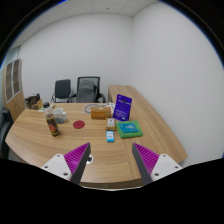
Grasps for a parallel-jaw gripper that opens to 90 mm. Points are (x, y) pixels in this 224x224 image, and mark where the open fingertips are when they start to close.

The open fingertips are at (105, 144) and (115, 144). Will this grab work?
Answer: No

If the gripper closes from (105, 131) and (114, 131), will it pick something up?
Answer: No

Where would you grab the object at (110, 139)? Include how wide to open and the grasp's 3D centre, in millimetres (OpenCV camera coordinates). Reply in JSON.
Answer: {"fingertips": [[105, 137], [114, 137]], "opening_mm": 60, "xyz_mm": [-15, 160, 522]}

